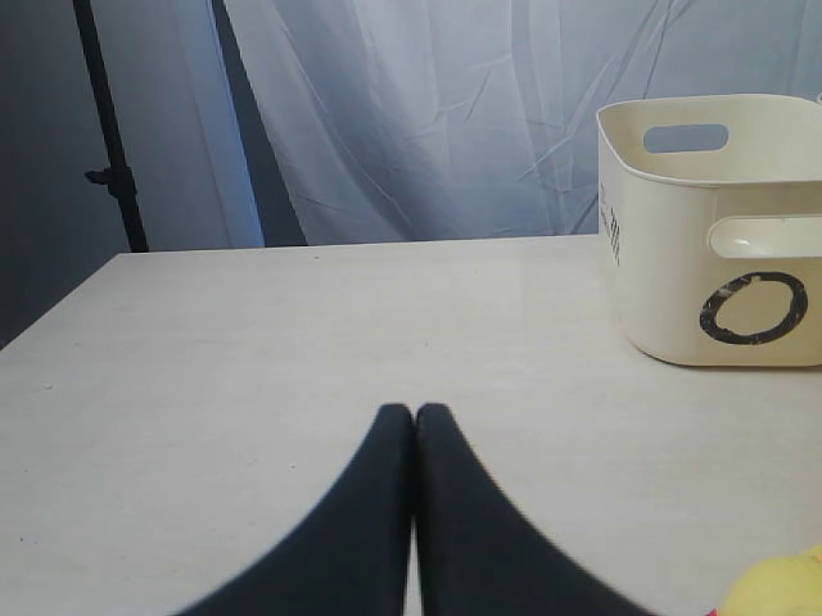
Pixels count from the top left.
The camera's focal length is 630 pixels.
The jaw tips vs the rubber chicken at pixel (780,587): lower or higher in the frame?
higher
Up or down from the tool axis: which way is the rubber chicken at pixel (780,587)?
down
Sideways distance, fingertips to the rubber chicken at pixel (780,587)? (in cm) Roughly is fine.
14 right
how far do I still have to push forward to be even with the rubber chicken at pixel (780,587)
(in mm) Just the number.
81
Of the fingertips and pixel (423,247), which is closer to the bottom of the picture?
the fingertips
